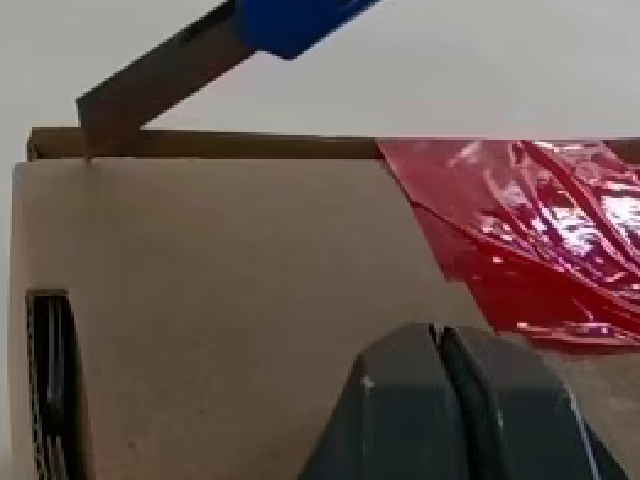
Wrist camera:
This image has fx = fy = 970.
**Estimate the camera's range to pixel <356, 246>. Give it in mm. Roughly is fine. Just the number.**
132

**Estimate the camera's range to pixel <597, 172>. Give it in mm. Roughly is fine. Just the number.**
159

**Is it pixel <280, 368> or pixel <437, 466> that's farther from the camera?**
pixel <280, 368>

